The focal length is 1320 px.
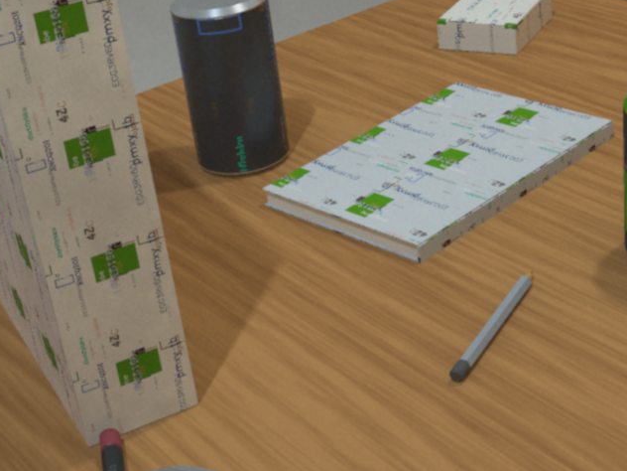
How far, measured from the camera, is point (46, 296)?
24.93 inches

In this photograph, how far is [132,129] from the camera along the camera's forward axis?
23.91 inches

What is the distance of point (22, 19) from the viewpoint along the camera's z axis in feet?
1.850

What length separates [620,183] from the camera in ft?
2.755

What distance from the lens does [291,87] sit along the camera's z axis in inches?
41.18

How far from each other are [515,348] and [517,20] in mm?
420

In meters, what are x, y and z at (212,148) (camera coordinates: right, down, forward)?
(-0.069, -0.060, 0.907)

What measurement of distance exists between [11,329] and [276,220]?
0.604ft

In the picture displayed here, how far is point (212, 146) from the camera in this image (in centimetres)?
90.6

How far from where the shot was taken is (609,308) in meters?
0.717

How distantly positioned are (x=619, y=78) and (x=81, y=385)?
0.515m

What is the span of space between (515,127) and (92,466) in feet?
1.308

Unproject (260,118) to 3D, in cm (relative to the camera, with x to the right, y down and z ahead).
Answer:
(-3.6, -7.9, 89.7)

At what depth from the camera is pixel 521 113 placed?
3.020ft

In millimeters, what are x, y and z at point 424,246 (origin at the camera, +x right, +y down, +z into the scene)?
(65, 7, 781)

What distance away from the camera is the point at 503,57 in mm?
1048

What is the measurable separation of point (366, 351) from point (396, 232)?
0.109 metres
